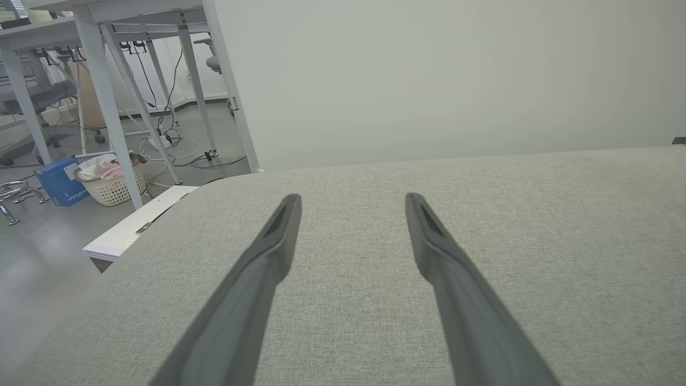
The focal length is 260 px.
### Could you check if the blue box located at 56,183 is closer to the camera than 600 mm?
no

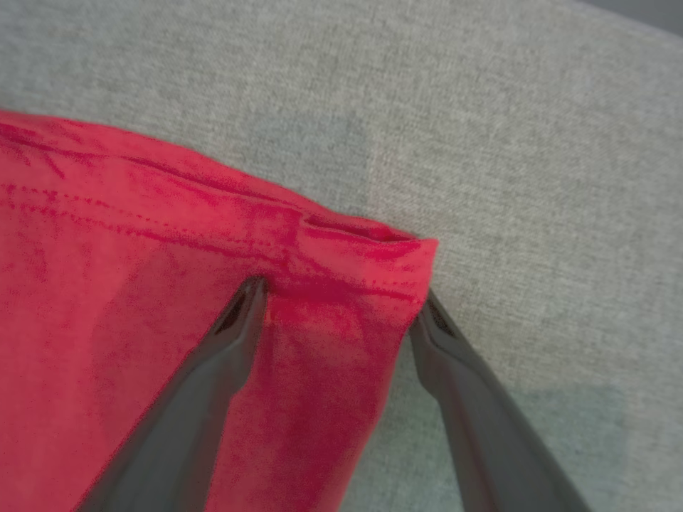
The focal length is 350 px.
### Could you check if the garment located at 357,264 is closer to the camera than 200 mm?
yes

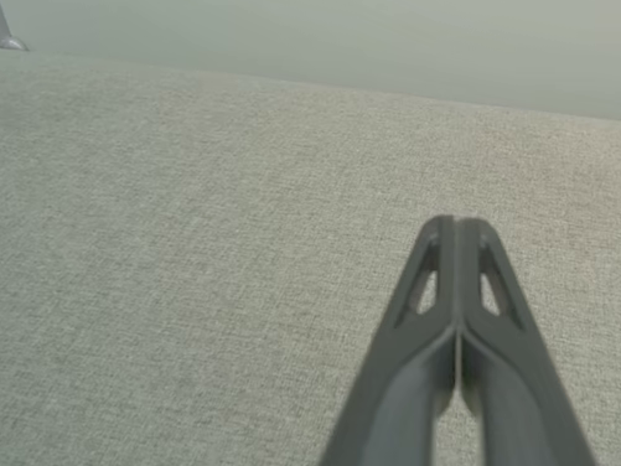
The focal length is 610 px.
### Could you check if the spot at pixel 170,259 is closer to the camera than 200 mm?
no

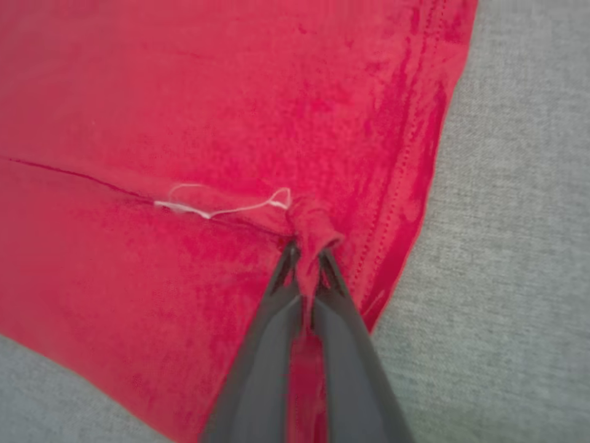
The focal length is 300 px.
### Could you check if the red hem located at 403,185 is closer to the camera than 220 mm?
yes

